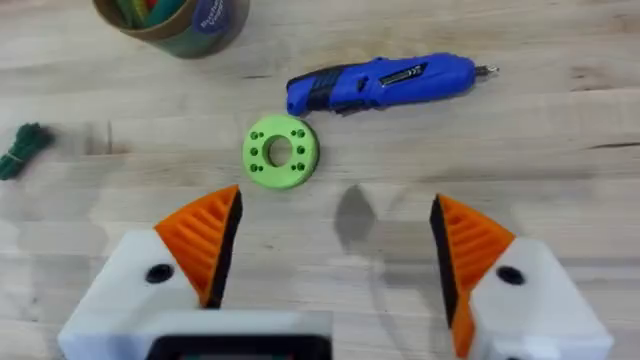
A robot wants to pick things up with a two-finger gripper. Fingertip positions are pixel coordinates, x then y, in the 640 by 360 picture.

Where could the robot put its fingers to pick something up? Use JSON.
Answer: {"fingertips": [[280, 156], [329, 153]]}

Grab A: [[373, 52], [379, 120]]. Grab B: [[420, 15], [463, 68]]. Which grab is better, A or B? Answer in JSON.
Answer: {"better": "A", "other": "finger_hits_object"}

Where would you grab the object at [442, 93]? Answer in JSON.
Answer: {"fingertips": [[373, 54], [378, 118]]}

